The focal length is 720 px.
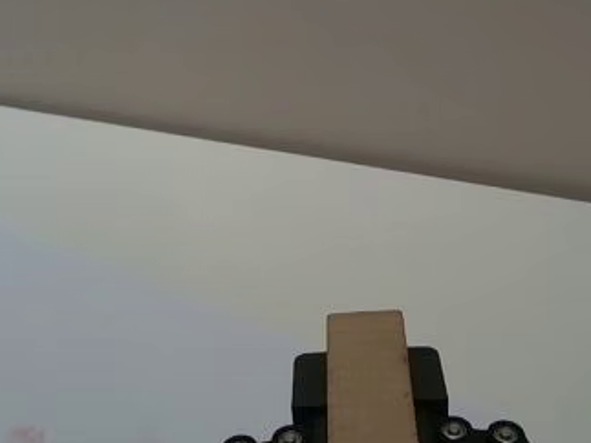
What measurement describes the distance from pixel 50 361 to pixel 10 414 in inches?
0.96

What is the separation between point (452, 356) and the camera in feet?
0.906

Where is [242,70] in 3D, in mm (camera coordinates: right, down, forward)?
(-29, -84, 398)

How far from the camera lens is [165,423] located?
26.5cm

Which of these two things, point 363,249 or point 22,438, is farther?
point 363,249

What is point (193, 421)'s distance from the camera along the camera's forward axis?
10.42 inches

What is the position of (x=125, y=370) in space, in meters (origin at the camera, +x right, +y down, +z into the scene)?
(-0.064, 0.057, 0.283)

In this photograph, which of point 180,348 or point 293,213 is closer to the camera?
point 180,348

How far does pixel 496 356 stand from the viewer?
274 mm

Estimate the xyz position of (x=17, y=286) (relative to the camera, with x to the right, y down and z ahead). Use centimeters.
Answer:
(-11.8, 2.7, 31.9)

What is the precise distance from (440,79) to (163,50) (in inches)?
6.34

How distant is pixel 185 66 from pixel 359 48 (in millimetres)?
107

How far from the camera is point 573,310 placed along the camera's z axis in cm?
28.6

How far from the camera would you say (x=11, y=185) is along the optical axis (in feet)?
1.222

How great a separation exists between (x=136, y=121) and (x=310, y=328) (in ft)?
0.704

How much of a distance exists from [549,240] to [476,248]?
3.4 centimetres

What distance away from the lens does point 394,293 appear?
0.301 m

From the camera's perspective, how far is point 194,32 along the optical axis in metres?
0.399

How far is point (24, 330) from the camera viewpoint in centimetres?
30.1

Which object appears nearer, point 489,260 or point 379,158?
point 489,260

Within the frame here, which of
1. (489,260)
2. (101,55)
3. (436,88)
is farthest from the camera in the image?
(101,55)

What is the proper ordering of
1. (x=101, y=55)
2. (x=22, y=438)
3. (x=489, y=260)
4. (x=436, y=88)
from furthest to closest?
(x=101, y=55), (x=436, y=88), (x=489, y=260), (x=22, y=438)

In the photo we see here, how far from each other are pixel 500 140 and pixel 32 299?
23.0 cm
